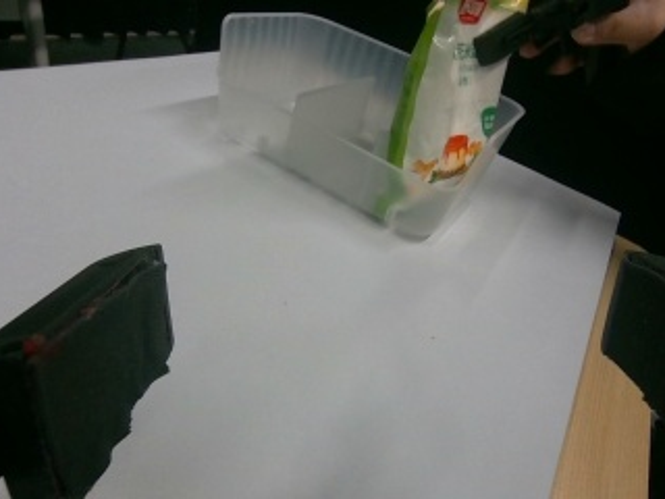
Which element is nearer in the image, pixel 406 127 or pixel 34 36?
pixel 406 127

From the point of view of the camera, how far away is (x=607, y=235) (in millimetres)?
433

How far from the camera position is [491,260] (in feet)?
1.142

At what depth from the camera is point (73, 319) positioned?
62mm

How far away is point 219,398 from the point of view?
0.204m

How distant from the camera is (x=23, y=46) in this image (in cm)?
184.5

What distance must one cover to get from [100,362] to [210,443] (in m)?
0.137

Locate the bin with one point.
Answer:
(321, 115)

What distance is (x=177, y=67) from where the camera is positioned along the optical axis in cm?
48.9

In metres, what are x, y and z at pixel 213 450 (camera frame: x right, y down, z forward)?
(-0.049, 0.082, 0.185)

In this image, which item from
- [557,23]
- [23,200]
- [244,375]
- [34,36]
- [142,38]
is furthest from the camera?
[142,38]

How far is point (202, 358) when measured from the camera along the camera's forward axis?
21.7 centimetres

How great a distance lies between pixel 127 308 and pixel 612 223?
1.650ft

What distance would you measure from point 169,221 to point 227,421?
0.144 metres

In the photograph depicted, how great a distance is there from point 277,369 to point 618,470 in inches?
7.81

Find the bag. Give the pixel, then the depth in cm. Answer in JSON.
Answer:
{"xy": [445, 94], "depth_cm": 32.2}

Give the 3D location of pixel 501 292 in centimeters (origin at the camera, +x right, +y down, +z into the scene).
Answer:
(12.2, 3.1, 31.9)

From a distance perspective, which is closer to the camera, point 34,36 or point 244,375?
point 244,375

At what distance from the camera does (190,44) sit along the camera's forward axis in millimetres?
2247
